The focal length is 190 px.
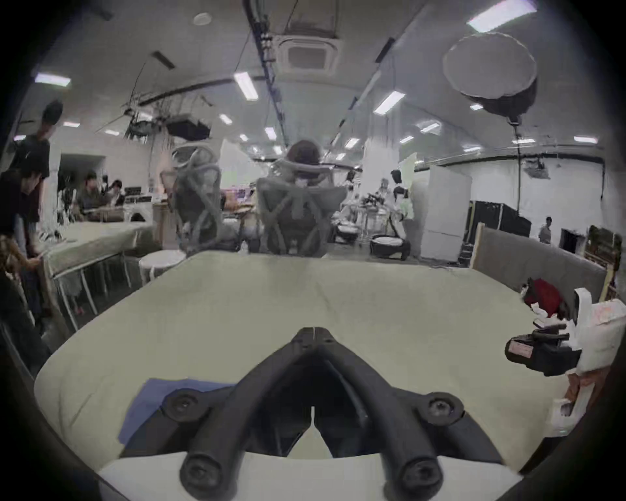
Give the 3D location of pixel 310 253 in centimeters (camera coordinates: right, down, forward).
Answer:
(-2.4, 1.8, 127.3)

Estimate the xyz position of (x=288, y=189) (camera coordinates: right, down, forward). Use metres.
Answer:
(-0.132, -0.316, 0.912)

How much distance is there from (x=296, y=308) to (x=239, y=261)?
0.482 m

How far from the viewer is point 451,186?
264.3 cm

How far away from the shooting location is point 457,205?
2.721m

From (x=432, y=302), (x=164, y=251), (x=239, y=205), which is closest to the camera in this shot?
(x=432, y=302)

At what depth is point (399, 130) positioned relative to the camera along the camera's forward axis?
16.332ft

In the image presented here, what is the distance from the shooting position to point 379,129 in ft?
16.616

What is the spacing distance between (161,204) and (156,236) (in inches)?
20.08

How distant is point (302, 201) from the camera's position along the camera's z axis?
0.947 metres

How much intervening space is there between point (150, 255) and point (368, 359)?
123.9 centimetres

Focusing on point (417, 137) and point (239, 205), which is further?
point (417, 137)

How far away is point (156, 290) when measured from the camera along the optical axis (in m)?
0.489

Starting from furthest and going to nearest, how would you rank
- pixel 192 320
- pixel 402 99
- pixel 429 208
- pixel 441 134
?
1. pixel 441 134
2. pixel 402 99
3. pixel 429 208
4. pixel 192 320

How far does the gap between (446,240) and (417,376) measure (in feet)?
11.560

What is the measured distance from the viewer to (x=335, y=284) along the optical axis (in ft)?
2.393

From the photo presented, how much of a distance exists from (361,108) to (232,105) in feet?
15.707

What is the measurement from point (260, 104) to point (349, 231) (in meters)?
5.831

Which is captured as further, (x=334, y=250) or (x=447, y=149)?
(x=447, y=149)

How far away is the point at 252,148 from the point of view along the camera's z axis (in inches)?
276.63

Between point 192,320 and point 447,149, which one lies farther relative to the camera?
point 447,149

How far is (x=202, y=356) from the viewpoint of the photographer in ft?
0.985

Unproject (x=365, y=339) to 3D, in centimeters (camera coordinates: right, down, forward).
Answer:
(13.0, 22.1, 42.1)
